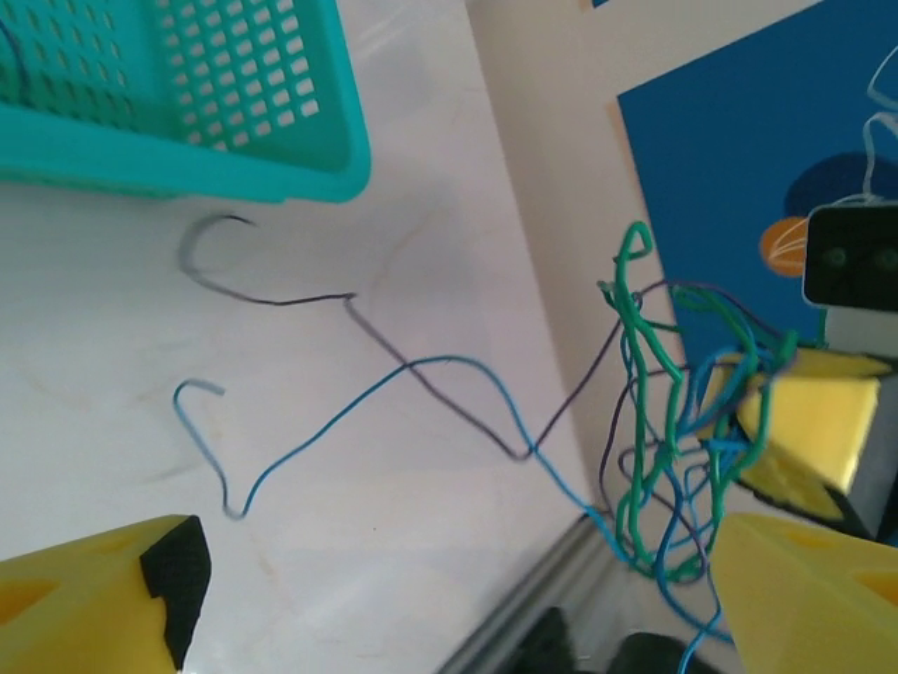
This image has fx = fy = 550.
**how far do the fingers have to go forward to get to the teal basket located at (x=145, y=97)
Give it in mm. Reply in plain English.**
Ignoring sideways offset, the teal basket located at (x=145, y=97) is ahead of the fingertips along the tool axis by 232 mm.

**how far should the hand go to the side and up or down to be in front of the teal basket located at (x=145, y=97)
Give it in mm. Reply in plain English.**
Lining the jaws up with the teal basket located at (x=145, y=97) requires a translation of 158 mm to the left and 61 mm up.

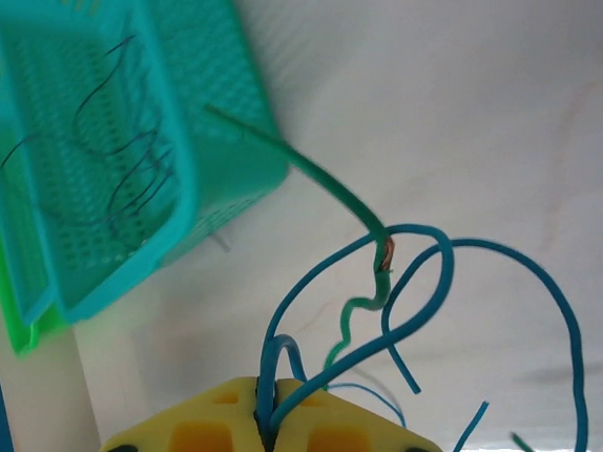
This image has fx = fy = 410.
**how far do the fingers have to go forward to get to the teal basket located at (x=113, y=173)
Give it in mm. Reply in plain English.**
Ignoring sideways offset, the teal basket located at (x=113, y=173) is ahead of the fingertips along the tool axis by 342 mm.

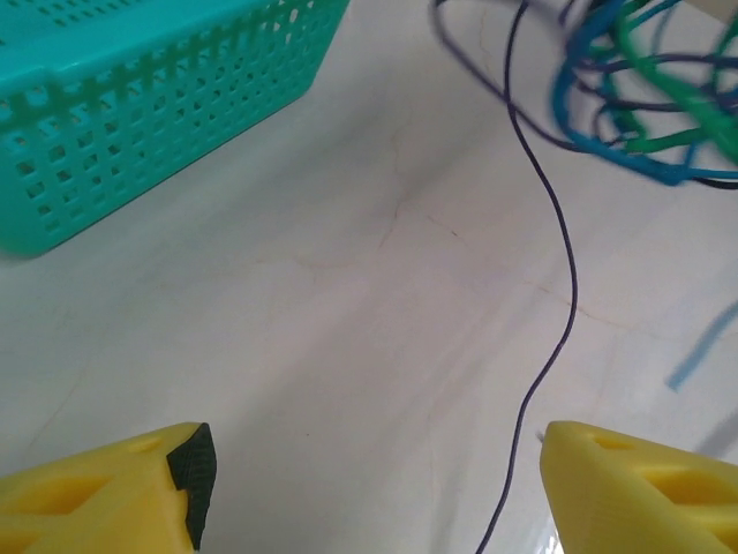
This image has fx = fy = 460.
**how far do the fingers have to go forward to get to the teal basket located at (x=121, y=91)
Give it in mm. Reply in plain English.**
Ignoring sideways offset, the teal basket located at (x=121, y=91) is ahead of the fingertips along the tool axis by 93 mm.

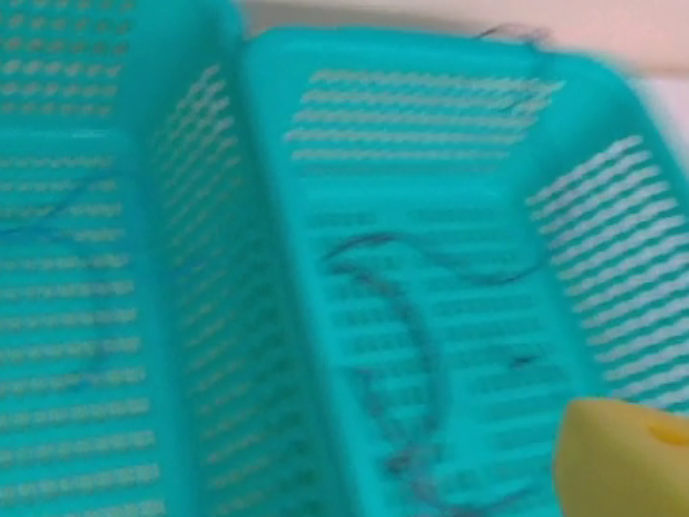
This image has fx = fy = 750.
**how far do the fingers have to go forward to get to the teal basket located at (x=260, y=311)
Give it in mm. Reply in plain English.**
Ignoring sideways offset, the teal basket located at (x=260, y=311) is ahead of the fingertips along the tool axis by 181 mm.

